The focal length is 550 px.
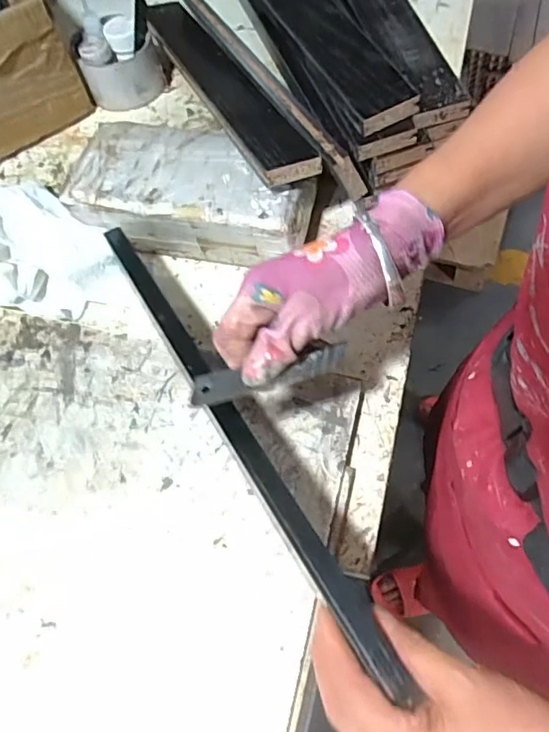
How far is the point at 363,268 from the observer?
304 millimetres

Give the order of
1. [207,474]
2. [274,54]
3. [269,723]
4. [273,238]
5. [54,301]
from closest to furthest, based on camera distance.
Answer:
[269,723] → [207,474] → [273,238] → [54,301] → [274,54]

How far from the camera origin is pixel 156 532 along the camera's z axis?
401 millimetres

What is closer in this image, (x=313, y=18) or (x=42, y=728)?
(x=42, y=728)

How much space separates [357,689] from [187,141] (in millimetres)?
434

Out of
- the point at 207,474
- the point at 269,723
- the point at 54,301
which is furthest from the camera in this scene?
the point at 54,301

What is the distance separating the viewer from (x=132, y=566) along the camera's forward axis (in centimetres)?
39.4

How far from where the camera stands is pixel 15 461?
43.6cm

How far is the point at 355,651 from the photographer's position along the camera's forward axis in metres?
0.28

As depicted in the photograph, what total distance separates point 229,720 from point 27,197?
436 mm

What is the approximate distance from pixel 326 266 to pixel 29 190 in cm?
33.5

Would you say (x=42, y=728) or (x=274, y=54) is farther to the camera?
(x=274, y=54)

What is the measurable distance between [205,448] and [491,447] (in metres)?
0.20

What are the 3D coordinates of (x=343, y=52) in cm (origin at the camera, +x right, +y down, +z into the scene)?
(5.6, -25.3, 42.8)

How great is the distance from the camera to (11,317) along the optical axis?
494 mm

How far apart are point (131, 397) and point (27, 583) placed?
5.61 inches

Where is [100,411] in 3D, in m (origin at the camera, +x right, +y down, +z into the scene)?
(-0.133, 0.034, 0.444)

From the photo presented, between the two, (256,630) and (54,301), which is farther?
(54,301)

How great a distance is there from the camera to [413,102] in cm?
39.8

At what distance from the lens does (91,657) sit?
1.229 feet

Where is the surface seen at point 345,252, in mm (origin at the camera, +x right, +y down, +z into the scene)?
(41, -65, 306)

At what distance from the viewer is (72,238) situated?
0.49m

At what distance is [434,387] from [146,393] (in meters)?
1.05
